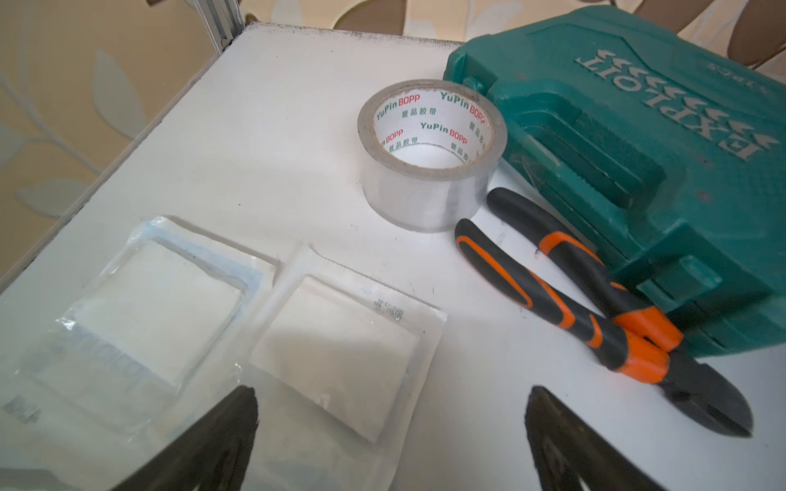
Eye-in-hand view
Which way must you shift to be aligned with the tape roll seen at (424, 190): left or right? right
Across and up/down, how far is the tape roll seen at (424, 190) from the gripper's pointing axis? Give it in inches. right 0.7in, up 1.7in
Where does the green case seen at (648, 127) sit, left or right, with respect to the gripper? right
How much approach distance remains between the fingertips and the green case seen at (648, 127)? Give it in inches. approx. 4.4in
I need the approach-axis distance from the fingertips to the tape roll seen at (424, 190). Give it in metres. approx. 0.091m
